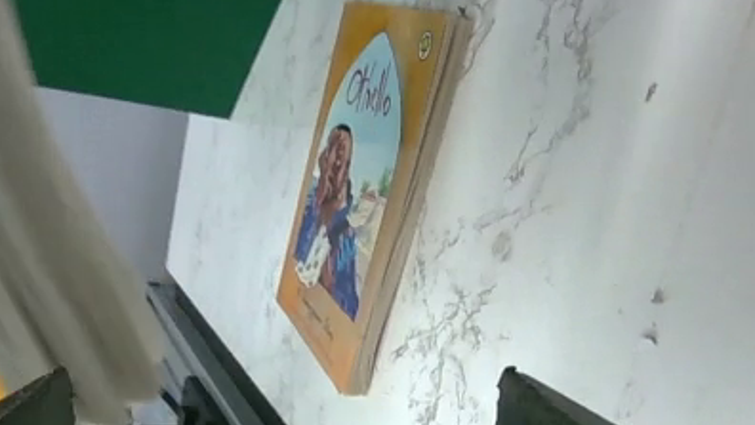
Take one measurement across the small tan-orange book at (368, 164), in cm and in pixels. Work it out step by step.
Physical span ≈ 19.5 cm
Edge pixels: (318, 357), (409, 8)
Apparent span = sqrt((409 - 318)^2 + (357 - 8)^2) = 361 px
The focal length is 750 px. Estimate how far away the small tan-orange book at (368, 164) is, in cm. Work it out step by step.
Depth = focal length * physical span / apparent span = 750 * 19.5 / 361 = 40.5 cm
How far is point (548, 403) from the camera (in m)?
0.12
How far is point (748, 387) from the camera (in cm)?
21.1
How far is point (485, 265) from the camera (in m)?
0.32
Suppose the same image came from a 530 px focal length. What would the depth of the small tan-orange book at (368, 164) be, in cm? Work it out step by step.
Depth = focal length * physical span / apparent span = 530 * 19.5 / 361 = 28.6 cm
